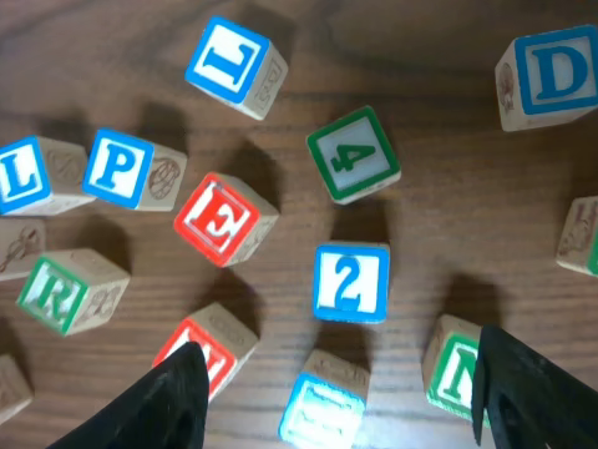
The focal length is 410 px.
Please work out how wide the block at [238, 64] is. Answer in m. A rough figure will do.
0.04 m
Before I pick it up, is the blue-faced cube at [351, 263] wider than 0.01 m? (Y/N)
Y
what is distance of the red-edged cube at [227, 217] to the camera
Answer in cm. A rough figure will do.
17 cm
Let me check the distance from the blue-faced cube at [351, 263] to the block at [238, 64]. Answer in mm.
96 mm
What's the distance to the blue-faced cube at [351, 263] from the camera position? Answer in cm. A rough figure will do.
16 cm
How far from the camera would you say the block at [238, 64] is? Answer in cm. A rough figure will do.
17 cm
